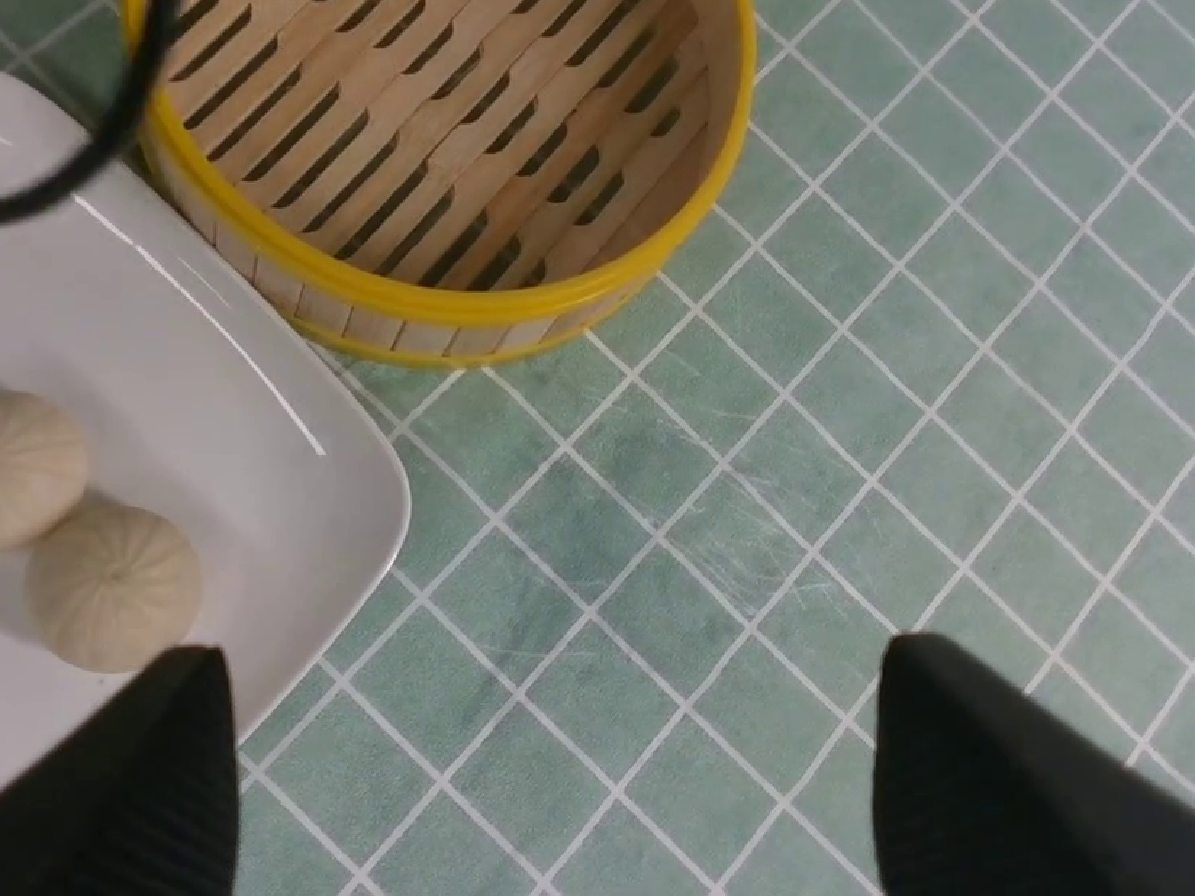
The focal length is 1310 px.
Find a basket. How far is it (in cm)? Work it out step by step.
Position in the image: (441, 137)
Endpoints: (151, 108), (749, 108)
Size in the image = 749 - 151 = 598 px
Physical size ≈ 20.8 cm
Distance from the camera = focal length × physical size / size in the image = 1310 × 20.8 / 598 = 45.6 cm
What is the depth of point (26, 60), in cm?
49.1
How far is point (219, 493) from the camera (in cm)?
45.6
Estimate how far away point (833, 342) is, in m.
0.532
